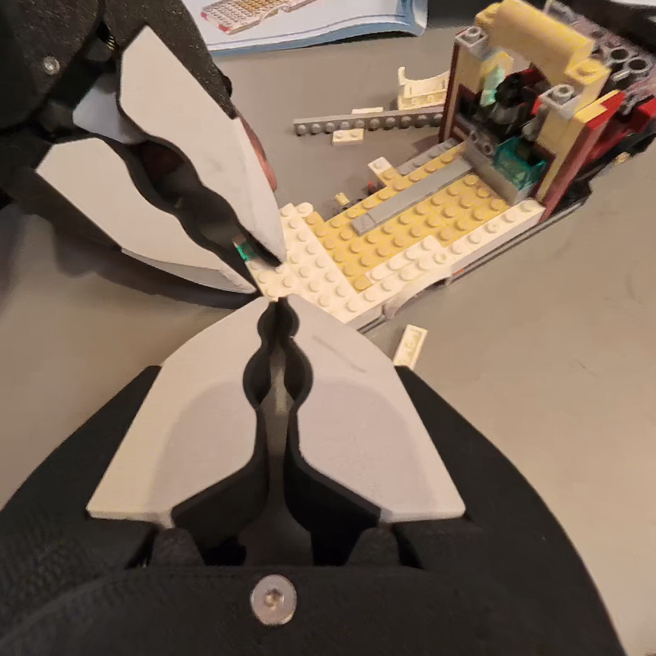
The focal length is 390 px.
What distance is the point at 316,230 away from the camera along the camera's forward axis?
17.5cm

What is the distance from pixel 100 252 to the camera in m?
0.209

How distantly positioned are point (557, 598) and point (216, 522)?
0.169 feet

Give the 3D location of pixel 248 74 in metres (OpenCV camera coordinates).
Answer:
(-0.054, -0.165, 0.251)

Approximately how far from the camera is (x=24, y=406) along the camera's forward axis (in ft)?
0.582

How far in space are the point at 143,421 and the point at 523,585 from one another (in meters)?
0.069

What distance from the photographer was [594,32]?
145 mm

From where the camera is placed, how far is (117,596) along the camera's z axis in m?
0.047

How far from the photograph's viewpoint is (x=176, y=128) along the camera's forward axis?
0.447ft

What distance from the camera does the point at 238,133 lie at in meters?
0.140

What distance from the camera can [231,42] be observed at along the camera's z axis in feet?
0.852

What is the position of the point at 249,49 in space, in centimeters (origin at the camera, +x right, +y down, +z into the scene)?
(-5.5, -18.5, 25.7)

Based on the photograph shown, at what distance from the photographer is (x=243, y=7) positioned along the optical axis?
0.895ft

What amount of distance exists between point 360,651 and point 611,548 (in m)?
0.132

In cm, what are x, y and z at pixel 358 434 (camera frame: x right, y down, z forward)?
(0.5, 2.1, 7.9)
